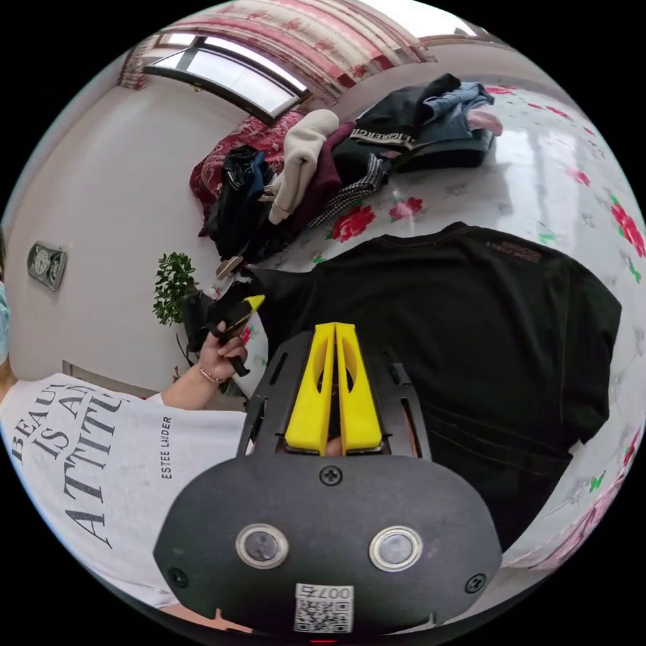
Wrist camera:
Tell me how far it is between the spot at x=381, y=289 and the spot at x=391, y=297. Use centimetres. 2.8 cm
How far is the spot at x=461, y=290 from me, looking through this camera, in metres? 0.233 m
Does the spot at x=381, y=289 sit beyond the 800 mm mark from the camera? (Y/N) N
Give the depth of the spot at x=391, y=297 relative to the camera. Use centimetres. 31.0 cm
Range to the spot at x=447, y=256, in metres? 0.253 m
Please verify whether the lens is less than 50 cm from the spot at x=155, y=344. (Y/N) N
